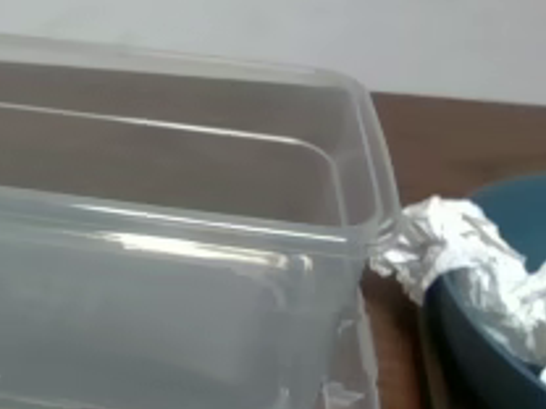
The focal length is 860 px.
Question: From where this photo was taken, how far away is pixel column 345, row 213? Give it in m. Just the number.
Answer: 0.337

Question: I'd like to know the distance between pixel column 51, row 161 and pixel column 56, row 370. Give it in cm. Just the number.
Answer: 12.2

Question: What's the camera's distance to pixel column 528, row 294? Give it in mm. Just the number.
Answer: 365

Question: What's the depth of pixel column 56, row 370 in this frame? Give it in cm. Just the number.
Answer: 31.6

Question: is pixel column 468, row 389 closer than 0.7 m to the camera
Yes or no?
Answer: Yes

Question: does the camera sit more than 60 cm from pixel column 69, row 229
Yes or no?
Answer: No

